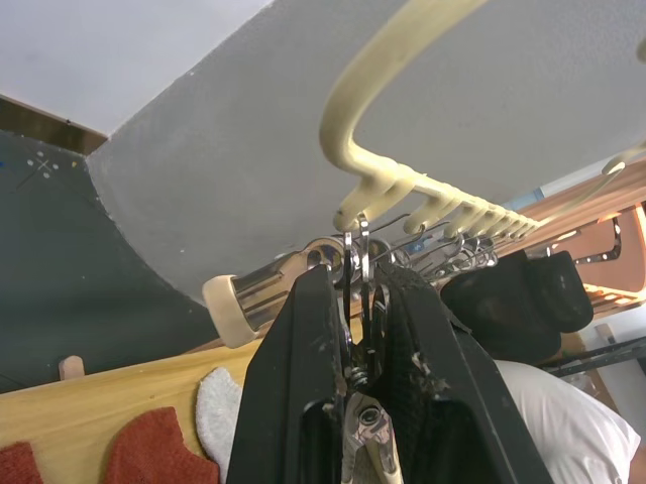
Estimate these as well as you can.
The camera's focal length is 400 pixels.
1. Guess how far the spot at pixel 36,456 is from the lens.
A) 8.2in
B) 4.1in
A)
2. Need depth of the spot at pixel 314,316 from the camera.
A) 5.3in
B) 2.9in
B)
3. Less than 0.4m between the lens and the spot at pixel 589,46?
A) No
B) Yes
A)
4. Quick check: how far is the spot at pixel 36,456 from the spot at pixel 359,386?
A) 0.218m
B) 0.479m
A)
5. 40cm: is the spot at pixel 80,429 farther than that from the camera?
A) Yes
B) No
B)
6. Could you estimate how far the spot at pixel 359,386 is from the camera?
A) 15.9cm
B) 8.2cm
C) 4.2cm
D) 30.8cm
B)
